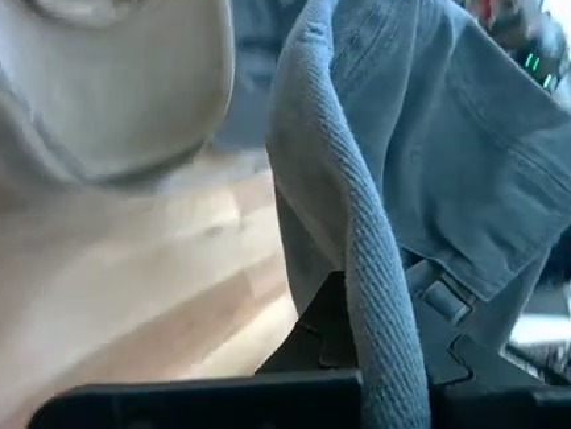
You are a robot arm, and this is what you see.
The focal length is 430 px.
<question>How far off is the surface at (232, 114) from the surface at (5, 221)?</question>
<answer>0.210m</answer>
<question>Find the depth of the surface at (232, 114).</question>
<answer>0.403m</answer>
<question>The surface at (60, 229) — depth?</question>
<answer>0.265m</answer>
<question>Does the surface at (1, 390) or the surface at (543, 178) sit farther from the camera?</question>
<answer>the surface at (1, 390)</answer>
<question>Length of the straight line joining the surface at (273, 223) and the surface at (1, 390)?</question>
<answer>0.269m</answer>
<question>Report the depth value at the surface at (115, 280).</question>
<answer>0.286m</answer>
